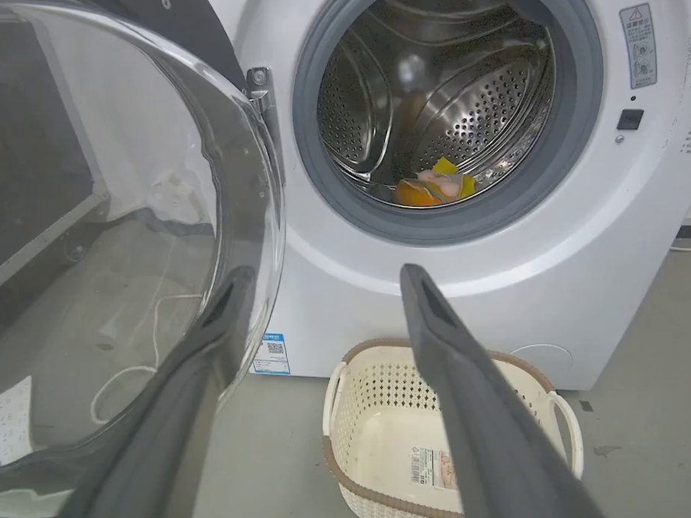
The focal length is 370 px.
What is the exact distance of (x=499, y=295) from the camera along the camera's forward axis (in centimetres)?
54.1

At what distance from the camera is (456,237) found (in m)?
0.515

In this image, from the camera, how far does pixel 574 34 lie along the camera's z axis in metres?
0.363

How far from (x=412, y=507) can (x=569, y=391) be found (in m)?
0.445

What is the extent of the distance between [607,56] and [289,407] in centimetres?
68.4

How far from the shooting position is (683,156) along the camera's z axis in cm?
40.5

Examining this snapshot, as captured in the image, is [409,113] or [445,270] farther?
[409,113]

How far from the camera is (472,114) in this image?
76.4cm

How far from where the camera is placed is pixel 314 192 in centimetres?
49.4

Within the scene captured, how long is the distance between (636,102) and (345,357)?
484 mm

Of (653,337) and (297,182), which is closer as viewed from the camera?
(297,182)

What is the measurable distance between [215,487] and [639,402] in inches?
29.23

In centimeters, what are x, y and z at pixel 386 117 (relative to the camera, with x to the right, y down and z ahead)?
(8.8, -30.9, 80.4)

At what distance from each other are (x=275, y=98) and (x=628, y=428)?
0.763 meters

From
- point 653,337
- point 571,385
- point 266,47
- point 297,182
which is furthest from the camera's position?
point 653,337

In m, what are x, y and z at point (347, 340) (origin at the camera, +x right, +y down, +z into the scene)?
(0.003, 0.139, 0.628)

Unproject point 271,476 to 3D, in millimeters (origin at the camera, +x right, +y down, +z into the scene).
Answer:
(-117, 344, 577)

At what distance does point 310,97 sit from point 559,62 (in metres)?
0.274

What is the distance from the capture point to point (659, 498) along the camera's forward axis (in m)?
0.530

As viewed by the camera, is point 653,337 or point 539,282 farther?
point 653,337

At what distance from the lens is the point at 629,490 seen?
54.2cm

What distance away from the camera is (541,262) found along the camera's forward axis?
512 mm

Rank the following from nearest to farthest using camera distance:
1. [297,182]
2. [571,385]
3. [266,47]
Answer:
[266,47] < [297,182] < [571,385]
